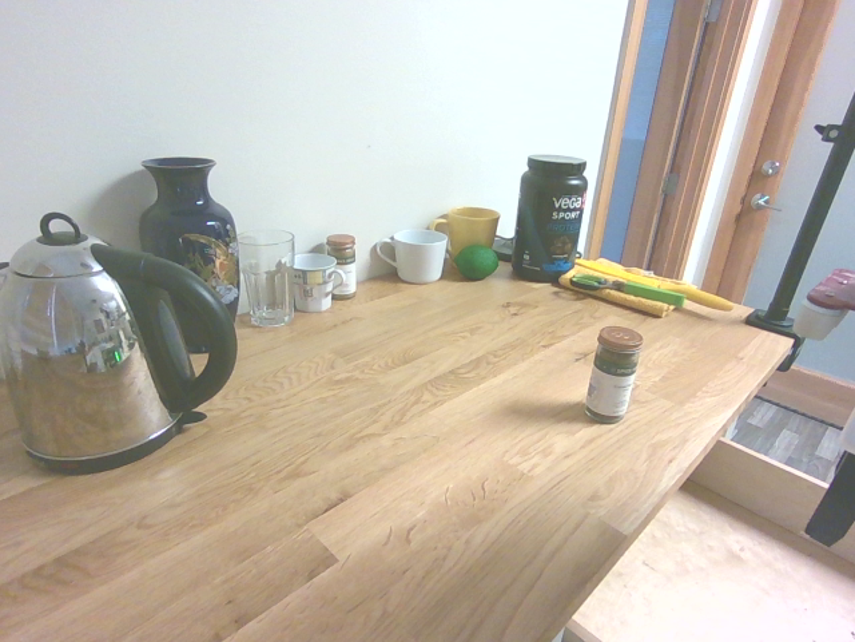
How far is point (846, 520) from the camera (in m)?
0.362
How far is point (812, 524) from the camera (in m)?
0.382
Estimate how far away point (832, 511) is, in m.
0.367
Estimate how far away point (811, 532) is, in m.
0.385
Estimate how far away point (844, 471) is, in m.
0.350
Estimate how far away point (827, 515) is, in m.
0.371
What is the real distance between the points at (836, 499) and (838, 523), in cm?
2.1
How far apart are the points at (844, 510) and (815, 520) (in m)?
0.025
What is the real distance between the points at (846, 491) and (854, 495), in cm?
0.5
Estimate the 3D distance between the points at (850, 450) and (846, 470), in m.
0.052
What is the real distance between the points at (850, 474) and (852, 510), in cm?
3.0
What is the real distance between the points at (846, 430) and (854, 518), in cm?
9.6
